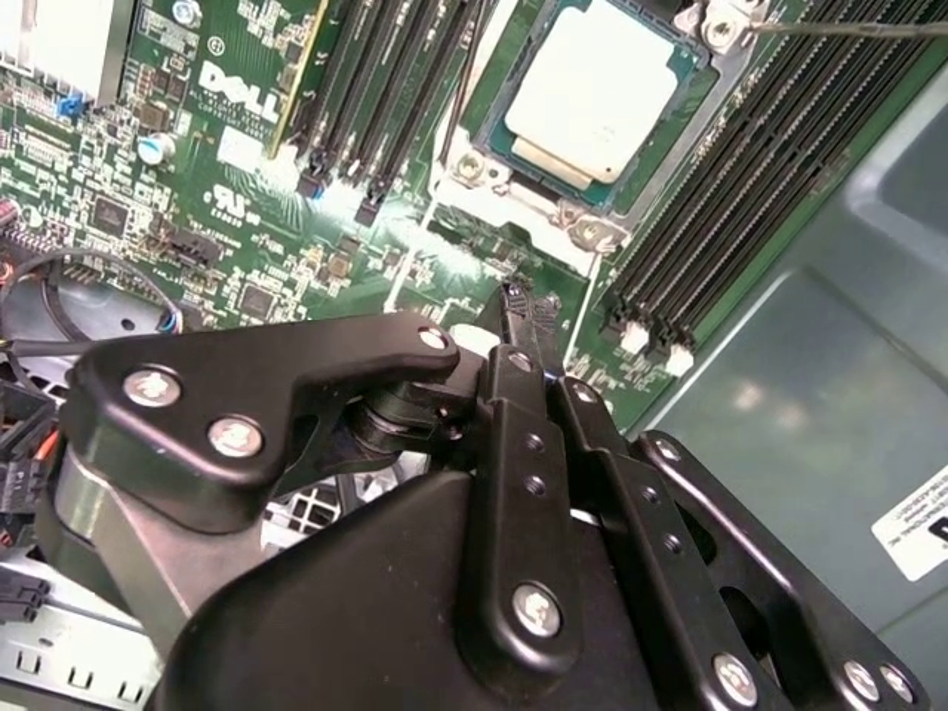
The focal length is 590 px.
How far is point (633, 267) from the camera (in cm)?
21.2
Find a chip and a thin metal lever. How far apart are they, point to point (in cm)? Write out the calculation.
Chip: at (600, 91), depth ≈ 17.8 cm
Thin metal lever: at (848, 30), depth ≈ 13.3 cm
Offset in the image plane ≈ 4.7 cm
Depth offset = 17.8 - 13.3 = 4.5 cm
Total distance = sqrt(offset in the image plane^2 + depth offset^2) = sqrt(4.7^2 + 4.5^2) = 6.5 cm
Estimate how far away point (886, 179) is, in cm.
18.7
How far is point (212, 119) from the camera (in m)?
0.19
